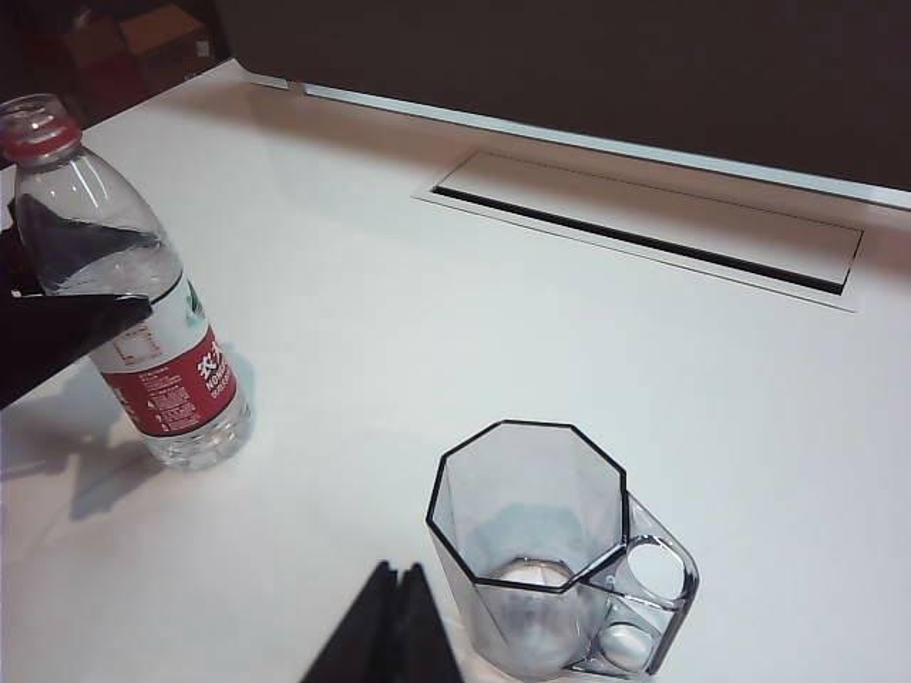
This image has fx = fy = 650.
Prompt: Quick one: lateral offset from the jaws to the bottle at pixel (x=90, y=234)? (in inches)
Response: Should be 6.7 in to the left.

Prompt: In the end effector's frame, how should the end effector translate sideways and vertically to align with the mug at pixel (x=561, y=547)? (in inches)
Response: The in-plane displacement from the gripper axis to the mug at pixel (x=561, y=547) amounts to 2.2 in to the right and 7.2 in down.

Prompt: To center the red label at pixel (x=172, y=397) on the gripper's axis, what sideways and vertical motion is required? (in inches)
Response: You'd move 6.2 in to the left and 5.3 in down.

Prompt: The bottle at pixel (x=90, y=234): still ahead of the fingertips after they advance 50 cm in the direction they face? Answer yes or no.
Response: no

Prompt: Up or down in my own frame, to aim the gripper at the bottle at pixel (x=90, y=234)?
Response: To aim directly at the bottle at pixel (x=90, y=234), the end effector must shift, in its own frame, down.

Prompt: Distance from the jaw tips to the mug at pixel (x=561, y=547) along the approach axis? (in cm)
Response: Estimated 16.6 cm.

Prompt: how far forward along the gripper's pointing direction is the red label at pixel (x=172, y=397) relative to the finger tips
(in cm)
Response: 22.6 cm or so.

